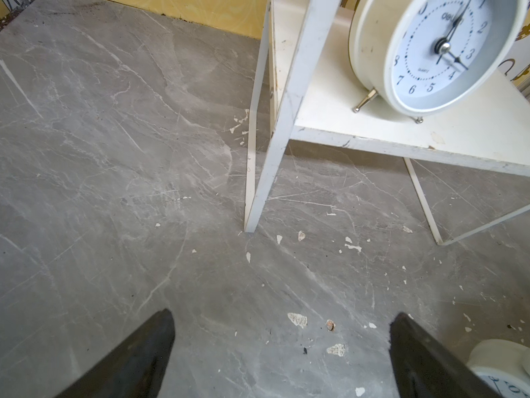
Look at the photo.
Query: Break down the path from the hand to the round bell clock located at (426, 49) into its three gripper-frame parts. I need it in m. Round it.
Result: 0.09 to the right, 0.10 up, 0.09 forward
